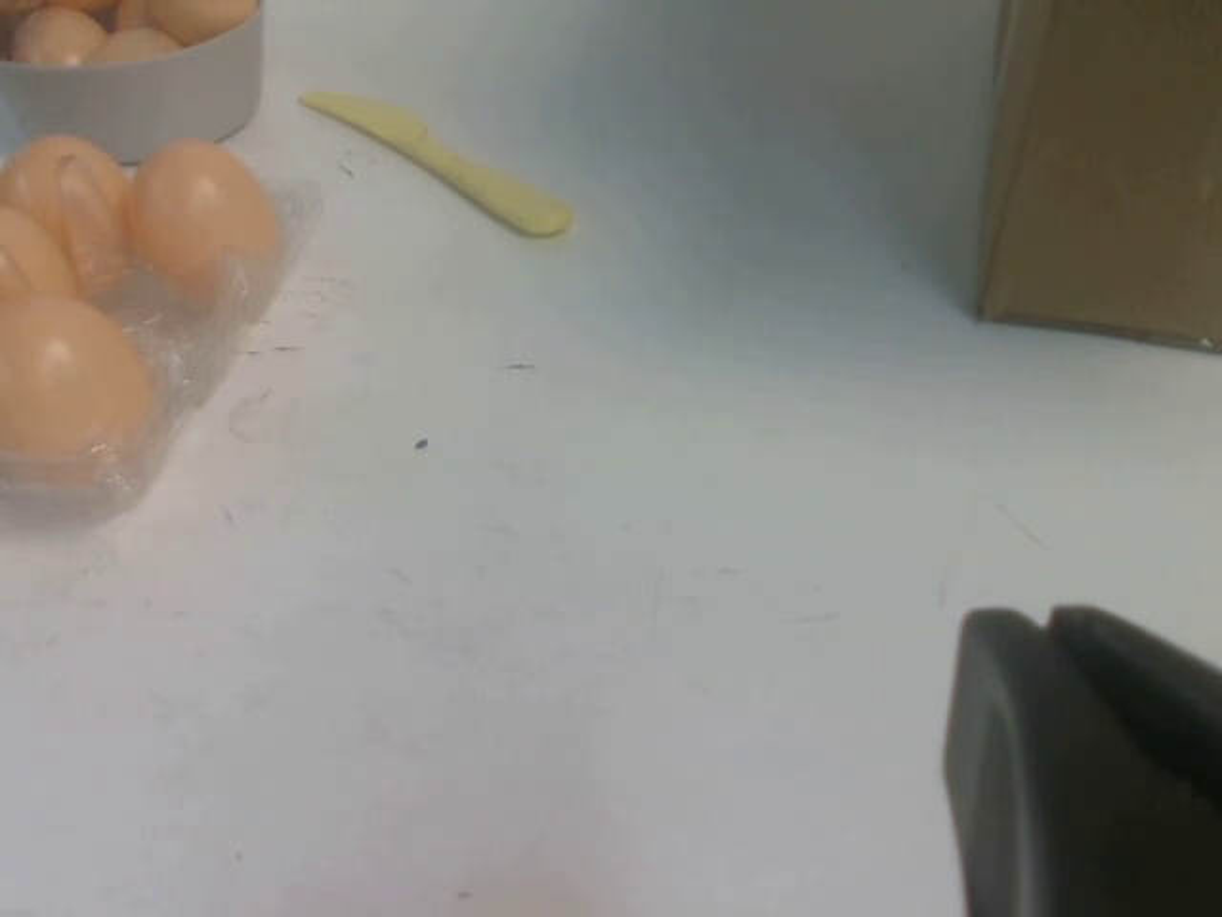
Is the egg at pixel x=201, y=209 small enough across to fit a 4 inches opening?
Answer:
yes
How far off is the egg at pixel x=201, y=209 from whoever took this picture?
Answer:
15 inches
